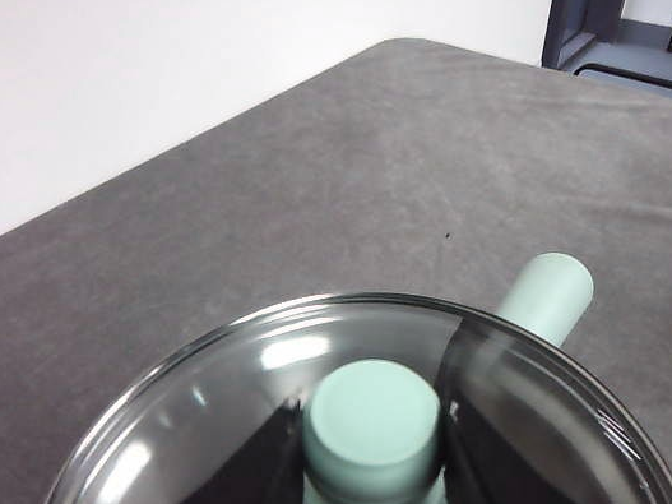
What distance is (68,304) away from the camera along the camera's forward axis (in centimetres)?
41.1

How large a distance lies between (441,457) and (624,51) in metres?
3.177

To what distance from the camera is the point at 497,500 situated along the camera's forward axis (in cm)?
7.8

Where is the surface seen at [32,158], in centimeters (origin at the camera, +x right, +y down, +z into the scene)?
(-23.7, -7.3, 47.6)

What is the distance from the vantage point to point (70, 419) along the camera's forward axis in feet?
1.109

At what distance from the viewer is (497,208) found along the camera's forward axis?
0.488m

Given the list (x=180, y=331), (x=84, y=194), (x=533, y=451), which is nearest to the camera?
(x=533, y=451)

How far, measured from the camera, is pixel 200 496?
0.083 metres

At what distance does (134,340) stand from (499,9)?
2.997 ft

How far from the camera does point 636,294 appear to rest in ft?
1.322

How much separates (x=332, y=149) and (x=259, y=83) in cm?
13.1

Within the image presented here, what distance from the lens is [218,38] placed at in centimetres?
57.4

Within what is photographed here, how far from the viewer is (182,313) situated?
40.2cm

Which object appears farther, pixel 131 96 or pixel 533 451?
pixel 131 96

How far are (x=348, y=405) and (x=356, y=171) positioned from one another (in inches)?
17.08

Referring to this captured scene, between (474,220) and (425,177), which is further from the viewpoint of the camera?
(425,177)

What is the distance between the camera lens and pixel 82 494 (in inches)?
6.14

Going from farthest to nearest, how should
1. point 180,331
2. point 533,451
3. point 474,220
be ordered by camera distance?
point 474,220
point 180,331
point 533,451

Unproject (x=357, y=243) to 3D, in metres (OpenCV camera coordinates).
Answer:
(0.017, -0.007, 0.458)

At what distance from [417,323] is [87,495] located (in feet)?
0.352

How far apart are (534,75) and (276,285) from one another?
0.457 meters

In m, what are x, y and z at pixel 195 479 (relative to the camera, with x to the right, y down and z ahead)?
(-0.041, 0.067, 0.171)
